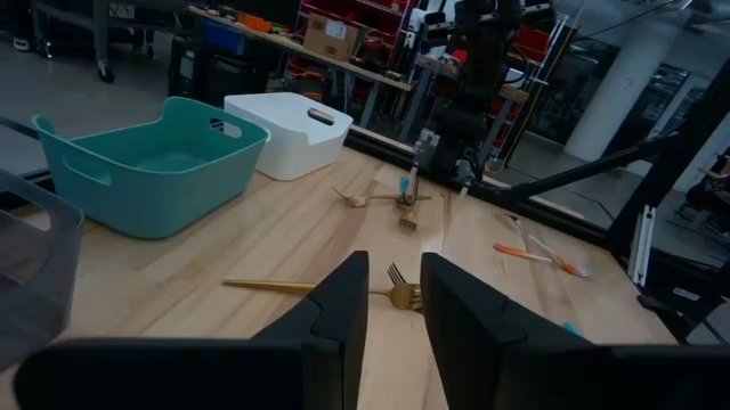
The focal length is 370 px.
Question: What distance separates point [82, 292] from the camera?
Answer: 272 millimeters

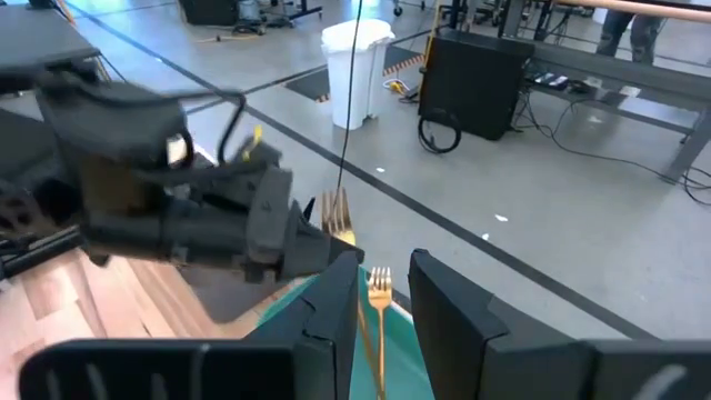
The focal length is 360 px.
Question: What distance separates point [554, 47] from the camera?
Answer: 2113 millimeters

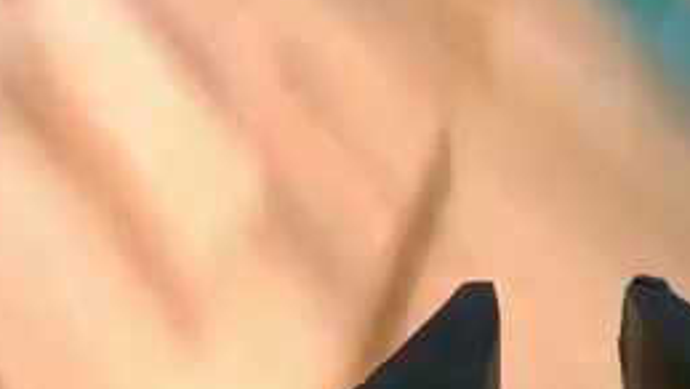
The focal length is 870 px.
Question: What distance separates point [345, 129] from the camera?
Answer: 341 millimeters

